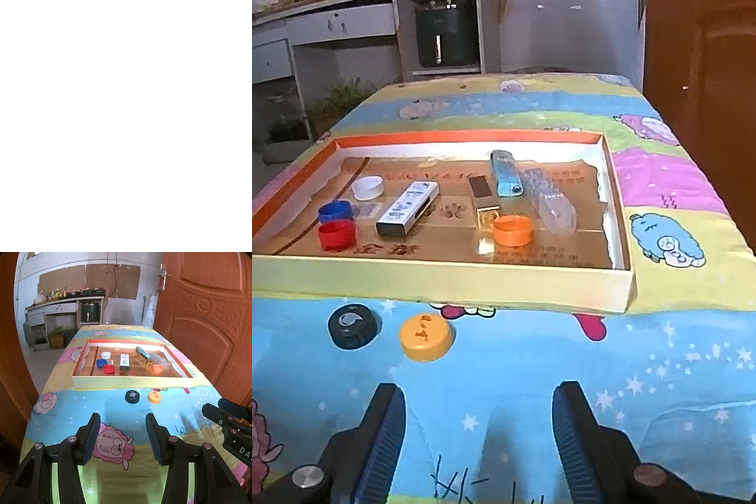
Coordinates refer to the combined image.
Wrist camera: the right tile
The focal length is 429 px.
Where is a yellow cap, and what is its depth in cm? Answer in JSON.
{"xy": [426, 337], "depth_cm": 24.3}
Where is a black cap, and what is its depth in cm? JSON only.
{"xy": [354, 327], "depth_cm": 25.2}
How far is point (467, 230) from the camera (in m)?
0.336
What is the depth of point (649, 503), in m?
0.069
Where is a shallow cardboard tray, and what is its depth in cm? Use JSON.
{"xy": [426, 281], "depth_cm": 26.6}
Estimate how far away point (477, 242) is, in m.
0.320
